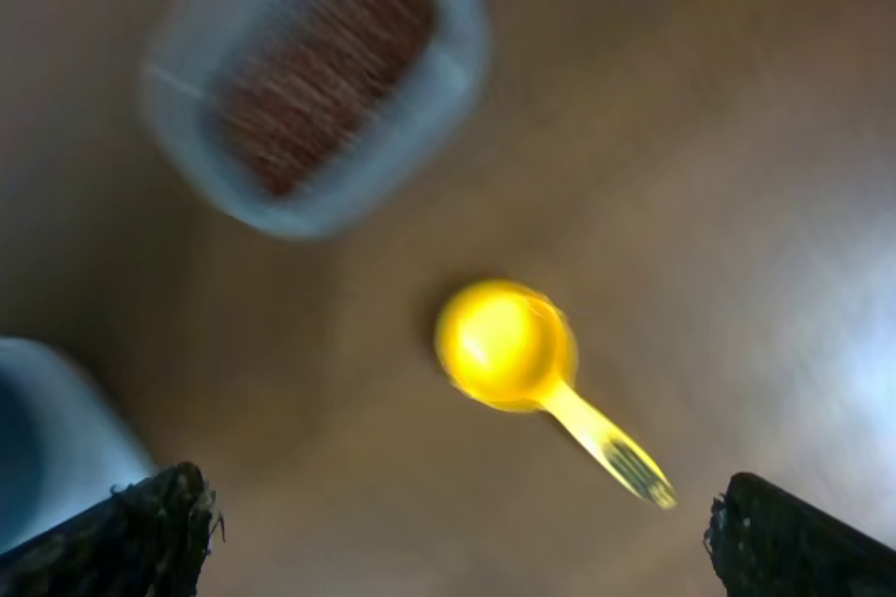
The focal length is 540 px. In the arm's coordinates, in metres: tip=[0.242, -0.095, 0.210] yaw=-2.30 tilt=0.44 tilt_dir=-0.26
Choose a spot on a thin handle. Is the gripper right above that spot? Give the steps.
Thin handle: pixel (599, 436)
Spot straight below the gripper: (549, 345)
Error right in the picture ≈ 0.028 m
Error up in the picture ≈ -0.052 m
Picture right, in the arm's axes = (cos(yaw), sin(yaw)) = (cos(-2.30), sin(-2.30)) = (-0.666, -0.746)
Picture up, in the arm's axes = (-sin(yaw), cos(yaw)) = (0.746, -0.666)
Move = error right × picture right + error up × picture up = 0.028 × (-0.666, -0.746) + (-0.052) × (0.746, -0.666) = (-0.057, 0.014) m
New position = tip + move = (0.242, -0.095) + (-0.057, 0.014) = (0.185, -0.081) m
Distance to move = √((-0.057)² + 0.014²) = 0.059 m
Lined up (within 0.02 m)? 0.059 ≥ 0.02, so no
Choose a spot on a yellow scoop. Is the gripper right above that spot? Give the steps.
Yellow scoop: pixel (503, 337)
Spot straight below the gripper: (549, 345)
Error right in the picture ≈ -0.027 m
Error up in the picture ≈ 0.004 m
Picture right, in the arm's axes = (cos(yaw), sin(yaw)) = (cos(-2.30), sin(-2.30)) = (-0.666, -0.746)
Picture up, in the arm's axes = (-sin(yaw), cos(yaw)) = (0.746, -0.666)
Move = error right × picture right + error up × picture up = -0.027 × (-0.666, -0.746) + 0.004 × (0.746, -0.666) = (0.021, 0.017) m
New position = tip + move = (0.242, -0.095) + (0.021, 0.017) = (0.263, -0.078) m
Distance to move = √(0.021² + 0.017²) = 0.027 m
Lined up (within 0.02 m)? 0.027 ≥ 0.02, so no
